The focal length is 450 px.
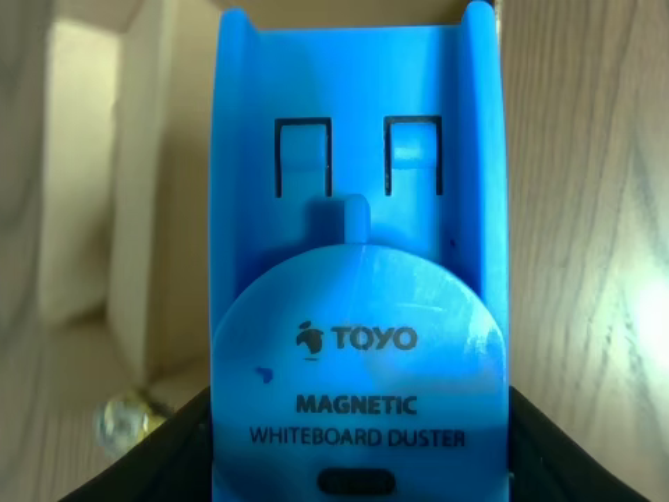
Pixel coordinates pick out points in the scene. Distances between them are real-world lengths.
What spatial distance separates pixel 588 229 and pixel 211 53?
0.845ft

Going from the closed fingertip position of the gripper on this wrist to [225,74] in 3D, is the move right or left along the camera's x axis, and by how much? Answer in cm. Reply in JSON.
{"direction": "left", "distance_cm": 2.3}

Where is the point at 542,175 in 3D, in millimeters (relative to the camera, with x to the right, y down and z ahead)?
(116, -42, 247)

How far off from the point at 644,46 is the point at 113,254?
0.354 metres

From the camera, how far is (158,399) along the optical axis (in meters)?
0.323

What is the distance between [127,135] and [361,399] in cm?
30.7

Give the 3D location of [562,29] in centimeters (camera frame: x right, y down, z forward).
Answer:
(12.5, -12.2, 24.2)

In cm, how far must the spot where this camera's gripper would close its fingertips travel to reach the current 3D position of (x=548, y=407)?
20.4

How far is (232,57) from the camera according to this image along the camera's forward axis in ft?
0.283

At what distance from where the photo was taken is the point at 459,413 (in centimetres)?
7.3

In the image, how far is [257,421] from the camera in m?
0.075

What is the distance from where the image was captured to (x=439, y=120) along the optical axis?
8.5 centimetres

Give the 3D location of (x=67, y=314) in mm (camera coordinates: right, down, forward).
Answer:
(-198, 47, 342)

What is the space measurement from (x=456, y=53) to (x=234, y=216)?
52 millimetres

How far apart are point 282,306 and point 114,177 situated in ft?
0.973

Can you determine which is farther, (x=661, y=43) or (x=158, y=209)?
(x=158, y=209)

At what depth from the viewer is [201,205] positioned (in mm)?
308

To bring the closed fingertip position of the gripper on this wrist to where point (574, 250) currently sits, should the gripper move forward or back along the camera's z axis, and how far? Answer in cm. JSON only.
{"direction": "forward", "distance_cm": 14.9}

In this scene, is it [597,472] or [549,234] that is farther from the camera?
[549,234]

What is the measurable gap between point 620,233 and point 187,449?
0.811ft

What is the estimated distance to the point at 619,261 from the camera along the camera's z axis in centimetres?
23.8

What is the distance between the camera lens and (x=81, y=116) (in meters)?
0.306

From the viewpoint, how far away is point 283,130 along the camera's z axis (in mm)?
88

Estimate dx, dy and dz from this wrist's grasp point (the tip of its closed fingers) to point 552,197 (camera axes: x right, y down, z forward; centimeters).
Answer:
(11.9, -6.4, 15.1)

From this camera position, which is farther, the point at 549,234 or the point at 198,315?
the point at 198,315

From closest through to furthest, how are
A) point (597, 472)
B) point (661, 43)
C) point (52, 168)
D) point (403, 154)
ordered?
point (597, 472) < point (403, 154) < point (661, 43) < point (52, 168)

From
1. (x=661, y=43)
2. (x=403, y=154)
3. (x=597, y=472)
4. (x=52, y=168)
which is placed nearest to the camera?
(x=597, y=472)
